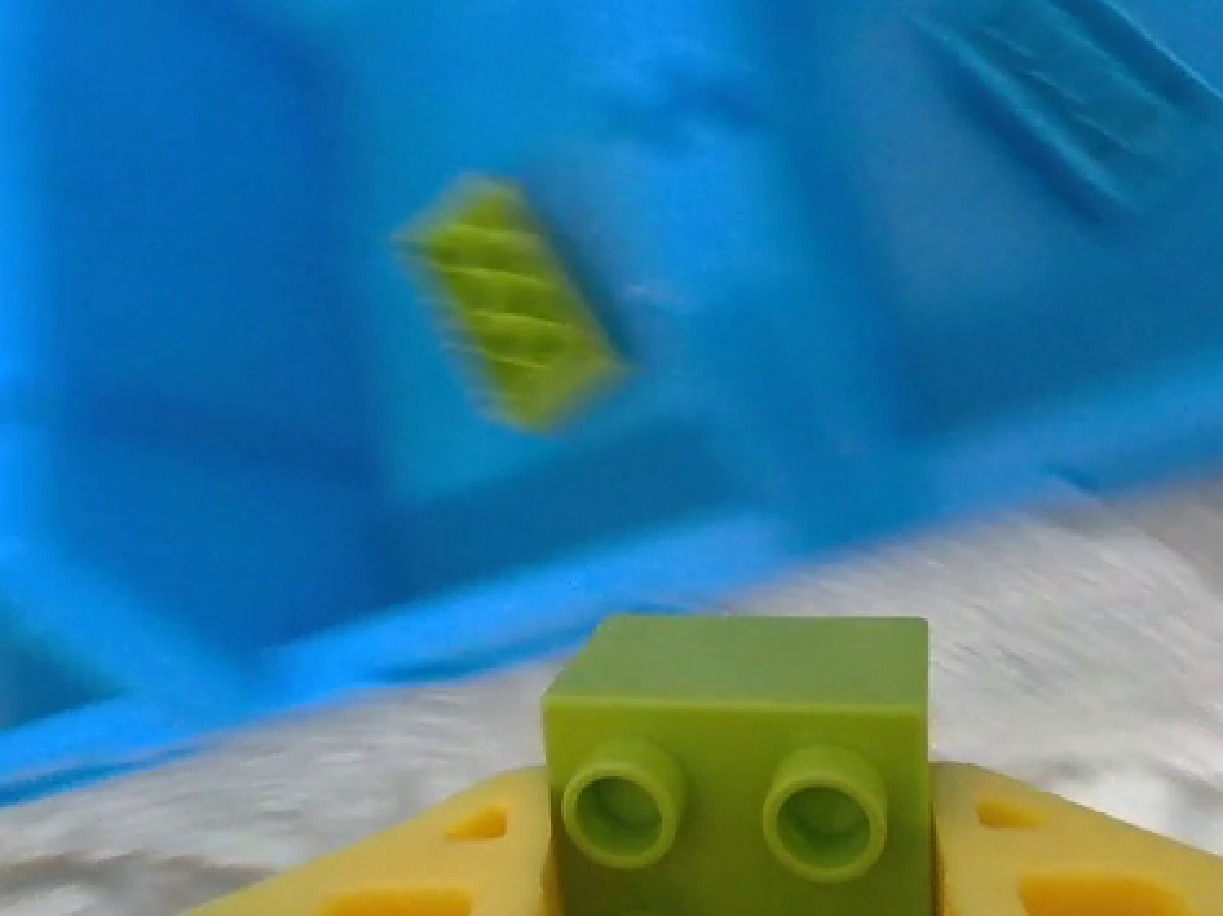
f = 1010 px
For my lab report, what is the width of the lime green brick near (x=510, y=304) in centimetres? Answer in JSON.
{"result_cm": 3.7}

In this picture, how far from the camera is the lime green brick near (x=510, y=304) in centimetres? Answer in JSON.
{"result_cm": 26.6}

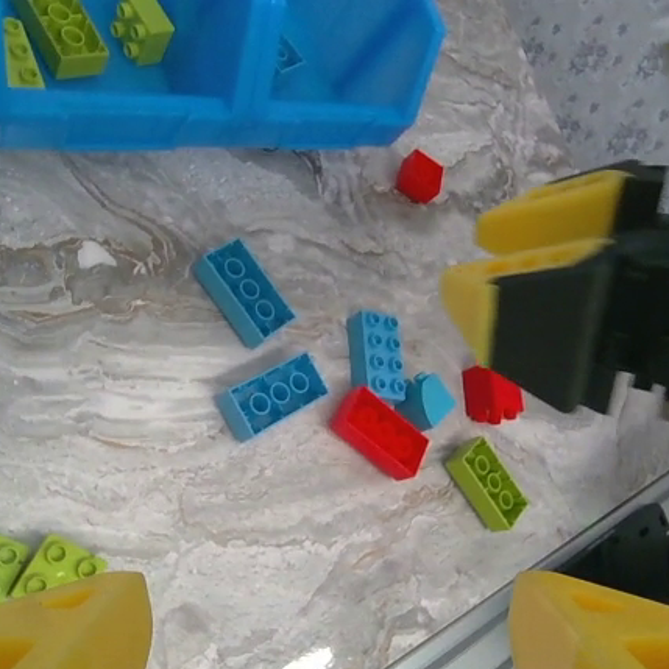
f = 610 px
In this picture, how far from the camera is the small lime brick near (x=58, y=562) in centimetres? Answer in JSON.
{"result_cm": 28.1}

